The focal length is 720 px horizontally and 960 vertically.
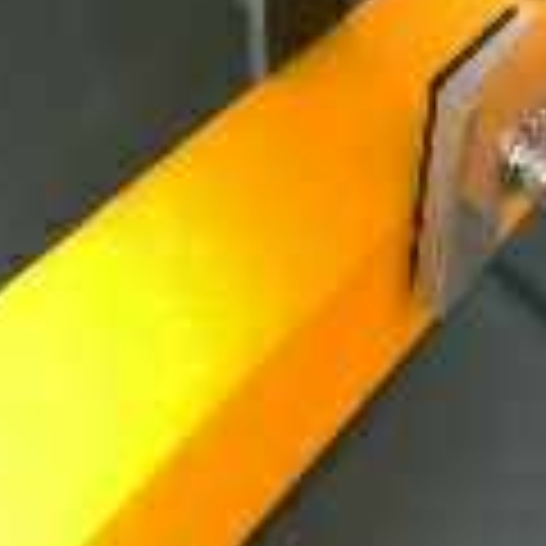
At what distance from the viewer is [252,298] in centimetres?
12.4

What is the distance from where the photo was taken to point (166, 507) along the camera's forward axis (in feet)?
0.372

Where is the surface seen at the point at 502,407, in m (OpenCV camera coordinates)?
(0.116, 0.051, 0.351)

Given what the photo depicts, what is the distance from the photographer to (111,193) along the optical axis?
0.958 feet

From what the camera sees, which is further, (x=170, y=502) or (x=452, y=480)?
(x=452, y=480)

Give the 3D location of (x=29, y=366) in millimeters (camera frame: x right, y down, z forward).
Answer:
(-39, 11, 118)

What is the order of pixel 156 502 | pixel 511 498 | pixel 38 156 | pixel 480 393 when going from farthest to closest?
pixel 480 393, pixel 511 498, pixel 38 156, pixel 156 502

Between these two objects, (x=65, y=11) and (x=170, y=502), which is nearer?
(x=170, y=502)

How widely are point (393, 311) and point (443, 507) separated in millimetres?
202

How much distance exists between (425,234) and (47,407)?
7.1cm

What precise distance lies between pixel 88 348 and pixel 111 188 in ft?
0.588

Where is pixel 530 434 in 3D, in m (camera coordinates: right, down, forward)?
(0.128, 0.060, 0.342)

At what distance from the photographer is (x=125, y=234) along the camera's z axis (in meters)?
0.132

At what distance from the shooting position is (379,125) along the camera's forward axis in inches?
5.77

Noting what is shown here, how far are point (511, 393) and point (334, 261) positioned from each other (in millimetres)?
257

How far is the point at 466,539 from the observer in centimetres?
31.7

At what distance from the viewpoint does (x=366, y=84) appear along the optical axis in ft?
0.503

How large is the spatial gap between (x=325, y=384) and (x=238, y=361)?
0.088 feet

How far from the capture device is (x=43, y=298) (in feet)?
0.411

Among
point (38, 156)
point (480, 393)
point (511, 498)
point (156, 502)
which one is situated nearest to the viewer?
point (156, 502)

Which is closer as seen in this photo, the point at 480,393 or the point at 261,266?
the point at 261,266

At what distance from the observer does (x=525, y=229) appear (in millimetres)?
383
